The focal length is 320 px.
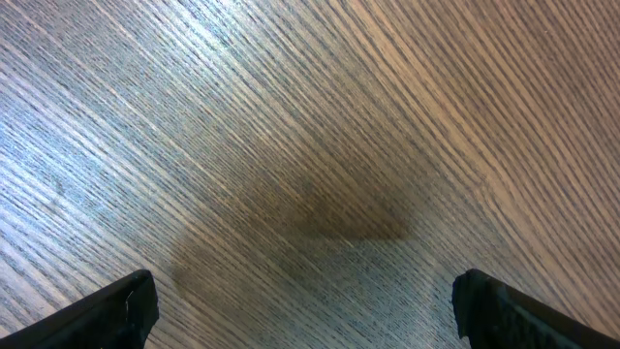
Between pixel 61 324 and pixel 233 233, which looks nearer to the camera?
pixel 61 324

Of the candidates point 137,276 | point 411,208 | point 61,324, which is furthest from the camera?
point 411,208

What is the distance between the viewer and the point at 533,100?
0.112 m

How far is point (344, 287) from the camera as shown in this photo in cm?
11.4

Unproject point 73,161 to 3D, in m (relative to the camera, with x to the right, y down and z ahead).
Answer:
(-0.075, -0.004, 0.097)

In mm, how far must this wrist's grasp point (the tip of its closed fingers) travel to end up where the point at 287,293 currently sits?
20

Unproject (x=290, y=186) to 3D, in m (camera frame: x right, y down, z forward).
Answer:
(-0.007, 0.004, 0.106)

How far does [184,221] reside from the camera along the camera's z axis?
0.342ft

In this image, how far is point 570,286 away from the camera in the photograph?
12.5cm

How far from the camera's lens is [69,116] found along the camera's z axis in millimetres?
95

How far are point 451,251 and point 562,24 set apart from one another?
0.292 ft

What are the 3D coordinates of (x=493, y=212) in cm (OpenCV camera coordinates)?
(6.8, 1.4, 11.7)

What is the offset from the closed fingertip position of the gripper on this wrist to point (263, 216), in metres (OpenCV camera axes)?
(-0.016, -0.020, 0.012)

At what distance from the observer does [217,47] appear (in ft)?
0.320

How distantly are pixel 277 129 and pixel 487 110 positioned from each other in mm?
74

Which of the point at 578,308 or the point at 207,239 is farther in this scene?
the point at 578,308

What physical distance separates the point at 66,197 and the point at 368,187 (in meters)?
0.098

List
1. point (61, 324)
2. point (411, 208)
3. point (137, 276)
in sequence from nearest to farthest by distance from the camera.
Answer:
point (61, 324) < point (137, 276) < point (411, 208)

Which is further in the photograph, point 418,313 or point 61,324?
point 418,313

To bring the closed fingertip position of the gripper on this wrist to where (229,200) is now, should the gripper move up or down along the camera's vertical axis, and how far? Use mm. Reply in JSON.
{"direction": "up", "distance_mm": 26}

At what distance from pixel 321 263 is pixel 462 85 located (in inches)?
3.12

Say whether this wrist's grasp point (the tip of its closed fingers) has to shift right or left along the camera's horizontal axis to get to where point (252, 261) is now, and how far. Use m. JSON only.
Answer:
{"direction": "left", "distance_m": 0.020}

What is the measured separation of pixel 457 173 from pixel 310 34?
70mm

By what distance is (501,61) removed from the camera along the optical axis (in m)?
0.109

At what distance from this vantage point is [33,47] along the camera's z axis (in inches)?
3.61

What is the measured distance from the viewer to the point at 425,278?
0.118 metres

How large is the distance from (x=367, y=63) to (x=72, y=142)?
0.318ft
